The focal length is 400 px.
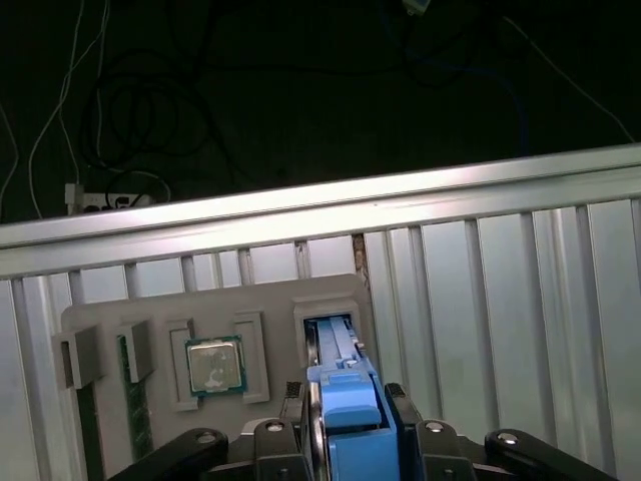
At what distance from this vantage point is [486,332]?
0.279 m

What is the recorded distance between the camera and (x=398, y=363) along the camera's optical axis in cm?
27.8

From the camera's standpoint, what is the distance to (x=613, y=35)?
3.649 feet

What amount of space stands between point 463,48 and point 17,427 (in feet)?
4.056

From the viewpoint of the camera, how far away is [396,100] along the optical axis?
1.105 metres

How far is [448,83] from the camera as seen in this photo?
1107 millimetres

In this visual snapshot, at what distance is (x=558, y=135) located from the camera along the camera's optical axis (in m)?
1.119

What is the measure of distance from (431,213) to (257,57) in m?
0.990

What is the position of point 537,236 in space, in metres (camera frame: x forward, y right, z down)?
(0.278, 0.153, -0.006)

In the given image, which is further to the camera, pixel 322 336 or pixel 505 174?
pixel 505 174

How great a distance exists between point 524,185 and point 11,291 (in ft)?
1.201

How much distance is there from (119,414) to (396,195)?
241 millimetres

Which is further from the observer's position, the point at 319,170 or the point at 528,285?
the point at 319,170

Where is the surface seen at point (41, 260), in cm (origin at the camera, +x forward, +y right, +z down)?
(27.4, -19.5, 1.0)

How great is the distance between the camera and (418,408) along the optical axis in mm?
279

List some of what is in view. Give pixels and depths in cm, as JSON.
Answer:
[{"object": "bench", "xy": [481, 282], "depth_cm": 27.9}, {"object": "disk", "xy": [340, 346], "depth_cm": 18.5}, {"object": "processor chip", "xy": [212, 364], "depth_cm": 25.4}, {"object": "grey tray", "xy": [271, 302], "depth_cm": 26.7}]

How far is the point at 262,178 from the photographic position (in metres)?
1.103
